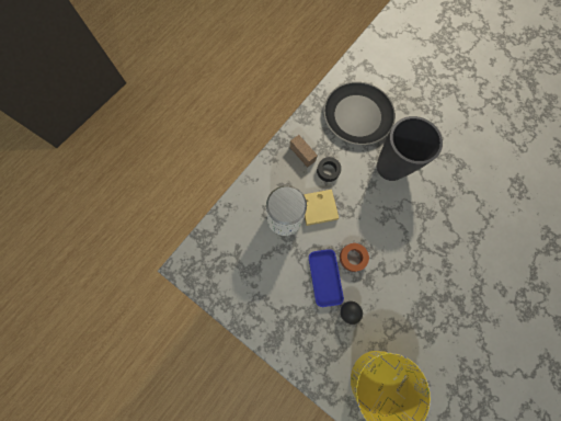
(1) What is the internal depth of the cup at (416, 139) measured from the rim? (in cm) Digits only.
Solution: 12.6
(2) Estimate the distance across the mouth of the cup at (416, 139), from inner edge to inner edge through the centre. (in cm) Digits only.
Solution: 8.8
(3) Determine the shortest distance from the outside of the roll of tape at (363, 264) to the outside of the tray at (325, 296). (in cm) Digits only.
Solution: 0.8
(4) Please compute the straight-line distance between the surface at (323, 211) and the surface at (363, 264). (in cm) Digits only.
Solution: 13.4
